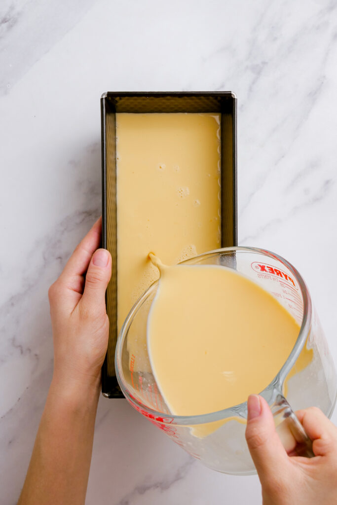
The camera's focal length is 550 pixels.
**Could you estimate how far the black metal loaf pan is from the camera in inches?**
19.8 in.

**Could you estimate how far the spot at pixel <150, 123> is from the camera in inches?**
20.8 in.

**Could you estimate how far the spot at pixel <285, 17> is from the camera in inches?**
22.0 in.

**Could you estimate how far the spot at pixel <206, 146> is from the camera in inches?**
20.9 in.

